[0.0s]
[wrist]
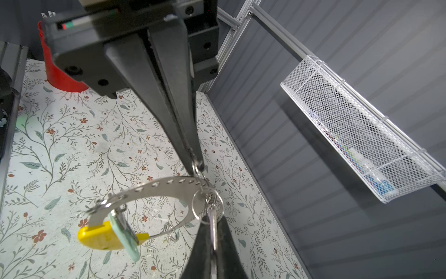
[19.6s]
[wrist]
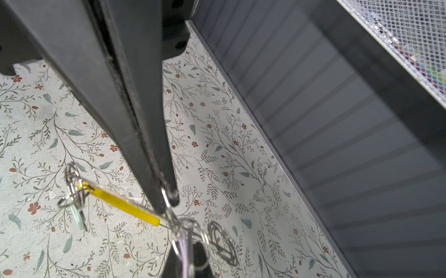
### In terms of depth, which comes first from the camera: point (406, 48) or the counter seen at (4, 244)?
The counter seen at (4, 244)

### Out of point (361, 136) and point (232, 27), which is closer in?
Point (361, 136)

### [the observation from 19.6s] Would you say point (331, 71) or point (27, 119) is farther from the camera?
Point (331, 71)

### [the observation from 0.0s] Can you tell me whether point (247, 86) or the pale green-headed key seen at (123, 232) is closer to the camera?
The pale green-headed key seen at (123, 232)

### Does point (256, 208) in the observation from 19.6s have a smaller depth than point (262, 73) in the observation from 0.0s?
Yes

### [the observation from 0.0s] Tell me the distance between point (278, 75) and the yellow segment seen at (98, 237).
71.9 cm

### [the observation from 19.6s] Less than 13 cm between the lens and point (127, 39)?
Yes

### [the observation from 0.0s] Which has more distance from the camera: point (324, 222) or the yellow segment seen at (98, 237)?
Point (324, 222)

